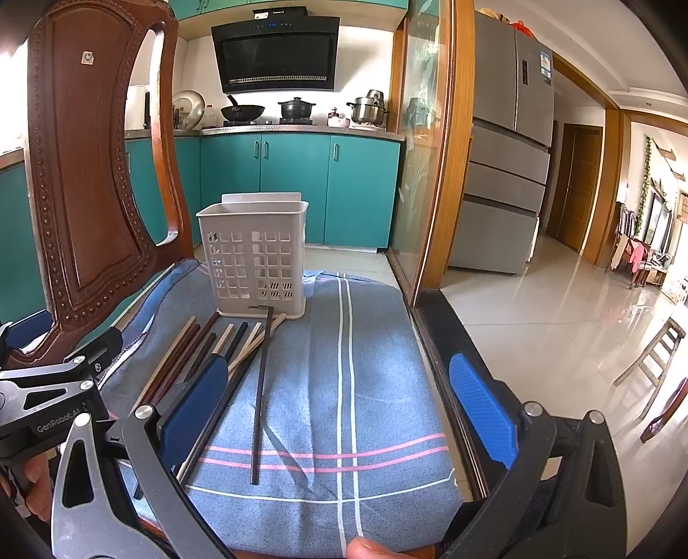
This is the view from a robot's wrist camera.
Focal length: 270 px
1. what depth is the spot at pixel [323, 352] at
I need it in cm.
31.9 centimeters
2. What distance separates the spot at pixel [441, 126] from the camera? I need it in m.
0.874 meters
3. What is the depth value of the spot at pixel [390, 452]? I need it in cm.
19.3 centimeters
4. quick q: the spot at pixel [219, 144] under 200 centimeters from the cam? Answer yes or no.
Yes
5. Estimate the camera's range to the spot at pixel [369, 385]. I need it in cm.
27.4 centimeters
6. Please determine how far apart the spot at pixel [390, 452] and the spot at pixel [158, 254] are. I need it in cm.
41.5 centimeters
